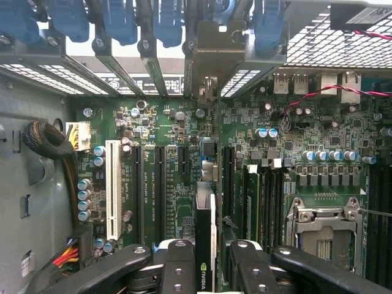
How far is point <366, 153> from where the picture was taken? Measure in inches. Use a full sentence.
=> Point <366, 153> lies at roughly 9.1 inches from the camera.
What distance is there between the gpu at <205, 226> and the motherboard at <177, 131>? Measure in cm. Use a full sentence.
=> The gpu at <205, 226> and the motherboard at <177, 131> sit about 10.7 centimetres from each other.
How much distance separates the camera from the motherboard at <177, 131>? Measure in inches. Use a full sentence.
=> The motherboard at <177, 131> sits 8.6 inches from the camera.
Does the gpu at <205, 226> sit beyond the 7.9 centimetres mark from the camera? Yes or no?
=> yes
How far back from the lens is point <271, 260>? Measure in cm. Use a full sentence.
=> From the viewpoint of this photo, point <271, 260> is 9.9 centimetres away.
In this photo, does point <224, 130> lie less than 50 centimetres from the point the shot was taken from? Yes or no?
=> yes
